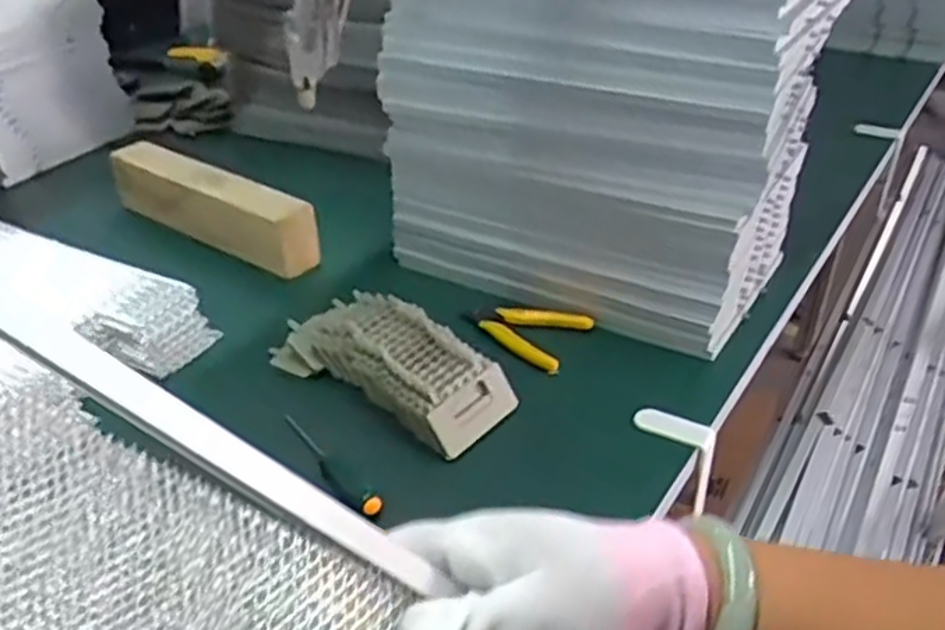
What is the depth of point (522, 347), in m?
0.762
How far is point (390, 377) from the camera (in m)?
0.681
